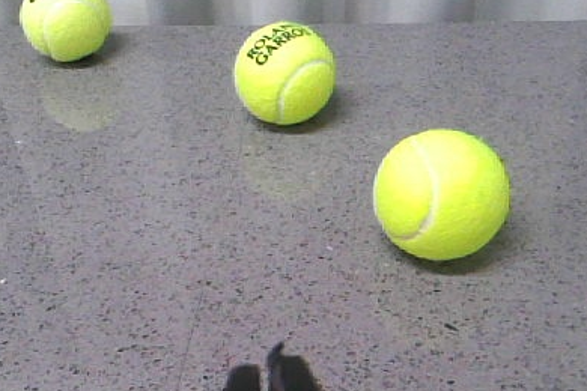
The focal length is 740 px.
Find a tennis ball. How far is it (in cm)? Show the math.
Pixel: (443, 193)
Edges: (374, 194), (509, 194)
Apparent size = 509 - 374 = 135 px
Physical size ≈ 6.5 cm
Distance from the camera = focal length * physical size / apparent size = 740 * 6.5 / 135 = 35.6 cm
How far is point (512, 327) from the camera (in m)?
0.35
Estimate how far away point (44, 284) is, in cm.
38.9
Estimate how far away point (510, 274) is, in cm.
37.6
